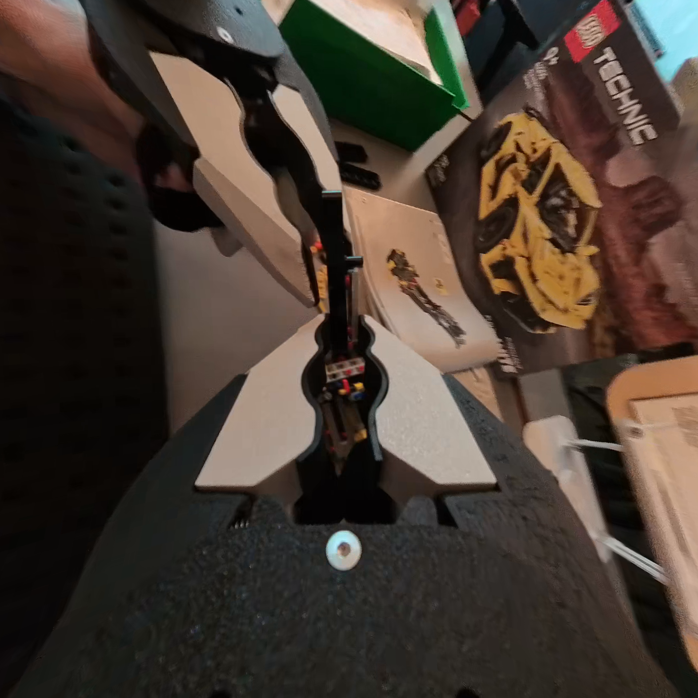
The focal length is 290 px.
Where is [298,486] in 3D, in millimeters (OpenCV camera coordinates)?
(-12, 33, 71)

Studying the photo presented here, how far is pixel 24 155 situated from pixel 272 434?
0.908ft

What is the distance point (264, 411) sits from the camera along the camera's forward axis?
0.08 metres

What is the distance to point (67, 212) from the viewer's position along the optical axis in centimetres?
20.0

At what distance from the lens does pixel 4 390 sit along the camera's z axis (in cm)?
15.9

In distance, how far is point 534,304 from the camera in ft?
1.31

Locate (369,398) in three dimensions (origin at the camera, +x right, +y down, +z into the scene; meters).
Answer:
(0.020, 0.047, 0.277)

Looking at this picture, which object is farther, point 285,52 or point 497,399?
point 497,399

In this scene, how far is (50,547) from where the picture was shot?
0.501 feet

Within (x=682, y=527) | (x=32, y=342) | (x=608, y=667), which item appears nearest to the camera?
(x=608, y=667)

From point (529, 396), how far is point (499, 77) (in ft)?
3.90

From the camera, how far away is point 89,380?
0.18 m

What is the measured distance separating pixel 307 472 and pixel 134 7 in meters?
0.17

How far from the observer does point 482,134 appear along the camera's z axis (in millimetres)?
427

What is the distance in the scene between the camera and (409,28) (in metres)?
0.44

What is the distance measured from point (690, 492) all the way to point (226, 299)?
51.4 cm

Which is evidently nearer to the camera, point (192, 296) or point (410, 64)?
point (192, 296)
